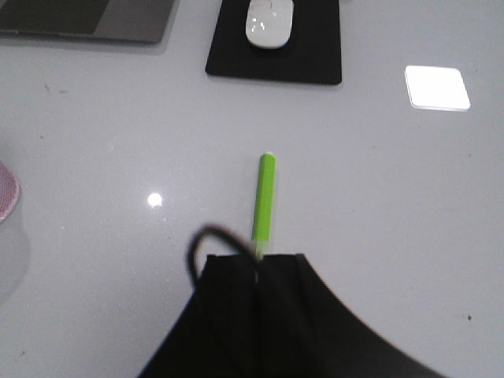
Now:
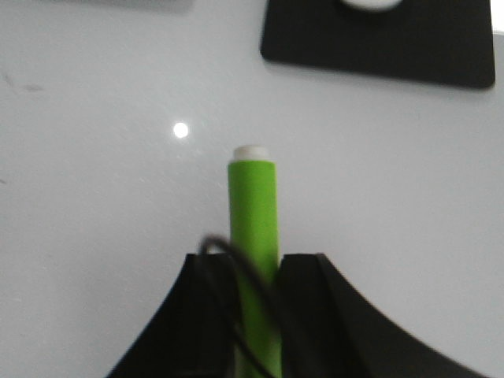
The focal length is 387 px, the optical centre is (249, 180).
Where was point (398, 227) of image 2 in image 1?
[285, 155]
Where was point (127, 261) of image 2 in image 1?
[123, 178]
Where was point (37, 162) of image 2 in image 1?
[65, 130]
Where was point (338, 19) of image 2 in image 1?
[251, 52]
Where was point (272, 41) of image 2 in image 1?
[212, 64]
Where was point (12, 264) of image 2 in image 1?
[51, 182]
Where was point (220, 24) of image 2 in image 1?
[180, 57]
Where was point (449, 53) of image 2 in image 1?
[316, 68]
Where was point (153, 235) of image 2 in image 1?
[139, 165]
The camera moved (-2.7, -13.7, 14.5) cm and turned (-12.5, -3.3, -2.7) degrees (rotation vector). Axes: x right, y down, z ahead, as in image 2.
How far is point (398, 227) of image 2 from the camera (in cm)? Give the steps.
Match in image 1: (285, 155)
Lens distortion: small
Without the rotation = (285, 155) rotated by (12.5, 3.3, 2.7) degrees = (313, 69)
Parallax in y = 69 - 227 = -158 px
Pixels from centre = 69 - 180 = -111 px
Depth = (focal length * move down - pixels from centre * move ahead) / parallax = (387 * (-13.7) - (-111) * 14.5) / (-158) = (-5301.9 - (-1609.5)) / (-158) = -3692.4 / (-158) = 23.4 cm
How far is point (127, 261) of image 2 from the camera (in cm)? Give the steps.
Match in image 1: (123, 178)
Lens distortion: small
Without the rotation = (123, 178) rotated by (12.5, 3.3, 2.7) degrees = (147, 87)
Parallax in y = 87 - 261 = -174 px
Pixels from centre = 87 - 180 = -93 px
Depth = (focal length * move down - pixels from centre * move ahead) / parallax = (387 * (-13.7) - (-93) * 14.5) / (-174) = (-5301.9 - (-1348.5)) / (-174) = -3953.4 / (-174) = 22.7 cm
